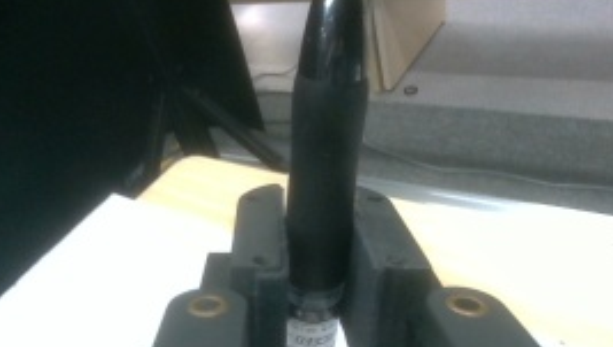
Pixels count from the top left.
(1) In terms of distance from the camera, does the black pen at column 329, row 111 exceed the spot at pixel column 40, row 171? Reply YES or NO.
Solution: NO
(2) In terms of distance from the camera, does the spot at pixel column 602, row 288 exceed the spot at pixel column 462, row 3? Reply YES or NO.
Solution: NO
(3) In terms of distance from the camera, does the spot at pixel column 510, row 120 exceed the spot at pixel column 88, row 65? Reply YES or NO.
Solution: YES
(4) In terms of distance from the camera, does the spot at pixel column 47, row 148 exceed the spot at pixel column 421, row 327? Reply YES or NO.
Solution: YES
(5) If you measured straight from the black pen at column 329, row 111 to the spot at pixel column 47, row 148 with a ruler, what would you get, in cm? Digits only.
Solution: 123.9
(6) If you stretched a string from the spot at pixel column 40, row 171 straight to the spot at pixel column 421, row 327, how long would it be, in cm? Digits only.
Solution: 125.2
